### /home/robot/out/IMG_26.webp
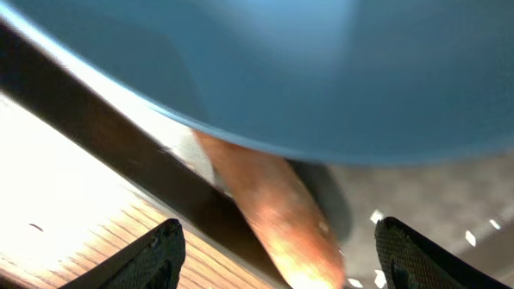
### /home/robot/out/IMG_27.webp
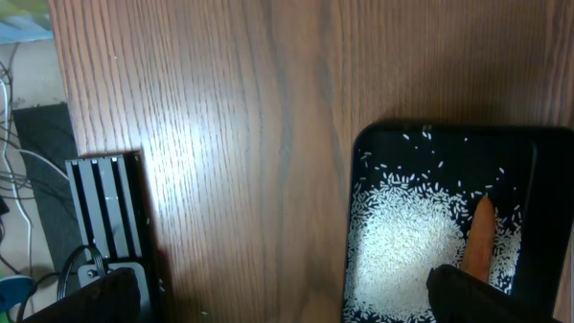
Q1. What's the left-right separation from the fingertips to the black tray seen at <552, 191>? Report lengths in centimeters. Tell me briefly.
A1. I'd say 24.2 centimeters to the right.

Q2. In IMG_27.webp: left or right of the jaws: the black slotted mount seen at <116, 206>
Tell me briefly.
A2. From what I can see, left.

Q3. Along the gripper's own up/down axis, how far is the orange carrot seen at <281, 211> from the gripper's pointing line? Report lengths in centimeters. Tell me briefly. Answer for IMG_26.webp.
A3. I'd say 0.3 centimeters up.

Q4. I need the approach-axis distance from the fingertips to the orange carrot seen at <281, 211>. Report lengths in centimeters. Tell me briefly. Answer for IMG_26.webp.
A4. 0.7 centimeters ahead.

